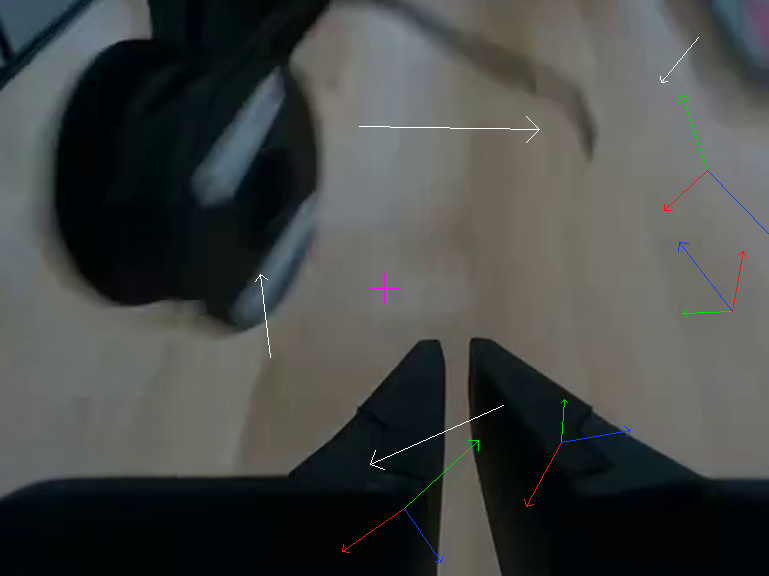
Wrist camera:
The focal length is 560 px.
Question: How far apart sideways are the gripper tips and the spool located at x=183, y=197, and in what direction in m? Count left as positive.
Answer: 0.06

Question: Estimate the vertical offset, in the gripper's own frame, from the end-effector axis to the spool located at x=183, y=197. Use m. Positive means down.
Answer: -0.03

